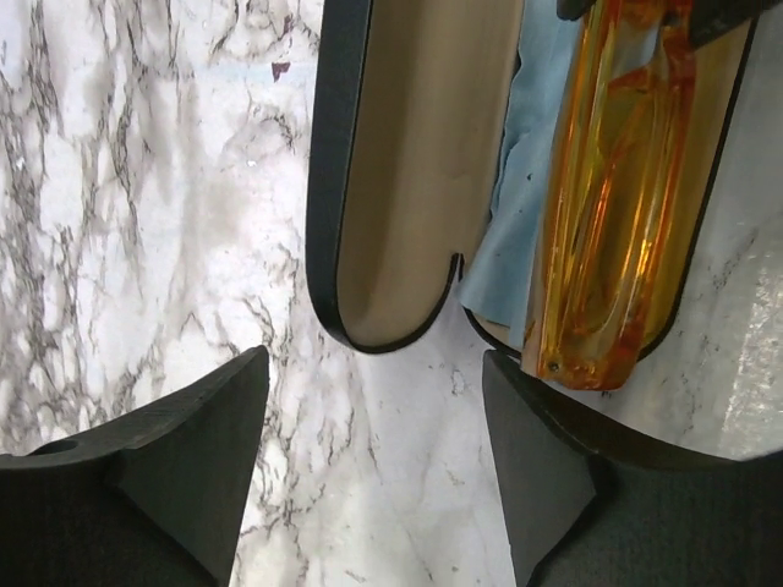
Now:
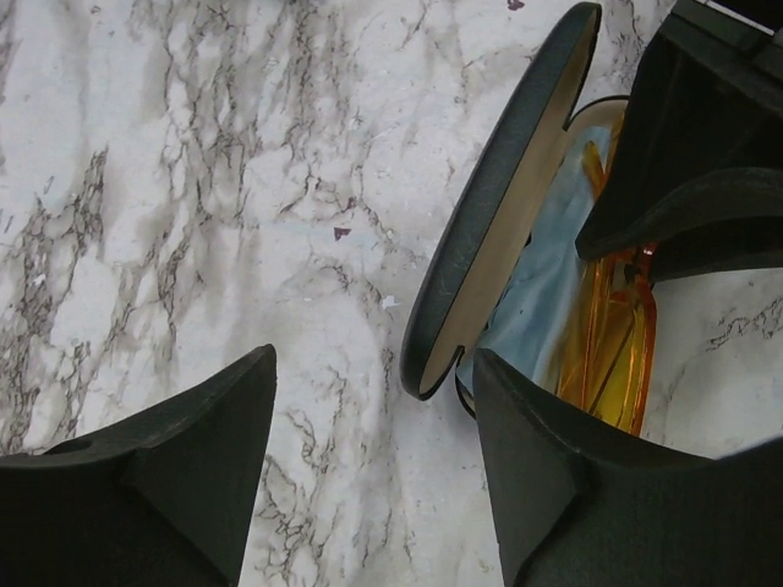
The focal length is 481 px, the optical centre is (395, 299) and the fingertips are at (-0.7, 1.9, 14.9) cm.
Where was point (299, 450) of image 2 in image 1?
[259, 340]
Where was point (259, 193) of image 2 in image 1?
[189, 29]
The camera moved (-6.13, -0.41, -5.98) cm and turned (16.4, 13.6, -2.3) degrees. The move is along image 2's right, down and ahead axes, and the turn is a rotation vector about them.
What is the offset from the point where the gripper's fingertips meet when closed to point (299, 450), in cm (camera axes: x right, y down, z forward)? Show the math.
In image 1: (259, 340)
Lens distortion: small
With the camera's turn undone = (259, 340) rotated by (-16.4, -13.6, 2.3) degrees = (103, 491)
Parallax in x = 103 - 299 = -196 px
Pixels from centre = 103 - 395 = -292 px
Depth = (focal length * move right - pixels from centre * move ahead) / parallax = (481 * (-6.13) - (-292) * (-5.98)) / (-196) = (-2948.53 - 1746.16) / (-196) = -4694.69 / (-196) = 24.0 cm
Right of the camera = (x - centre x) * depth / focal length = (299 - 395) * 24.0 / 481 = -4.8 cm
Down from the camera = (y - centre y) * depth / focal length = (450 - 299) * 24.0 / 481 = 7.5 cm
From the fingertips = (right, down, depth) - fingertips = (-4.8, 7.5, 24.0) - (-0.7, 1.9, 14.9) = (-4.1, 5.6, 9.1) cm
Between the fingers? no
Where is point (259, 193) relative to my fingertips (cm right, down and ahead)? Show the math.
In image 1: (189, 29)
Lens distortion: small
With the camera's turn undone = (189, 29) rotated by (-16.4, -13.6, 2.3) degrees = (80, 157)
Parallax in x = 80 - 259 = -179 px
Pixels from centre = 80 - 395 = -315 px
Depth = (focal length * move right - pixels from centre * move ahead) / parallax = (481 * (-6.13) - (-315) * (-5.98)) / (-179) = (-2948.53 - 1883.7) / (-179) = -4832.23 / (-179) = 27.0 cm
Right of the camera = (x - centre x) * depth / focal length = (259 - 395) * 27.0 / 481 = -7.6 cm
Down from the camera = (y - centre y) * depth / focal length = (193 - 299) * 27.0 / 481 = -6.0 cm
From the fingertips = (right, down, depth) - fingertips = (-7.6, -6.0, 27.0) - (-0.7, 1.9, 14.9) = (-6.9, -7.9, 12.1) cm
Between the fingers? no
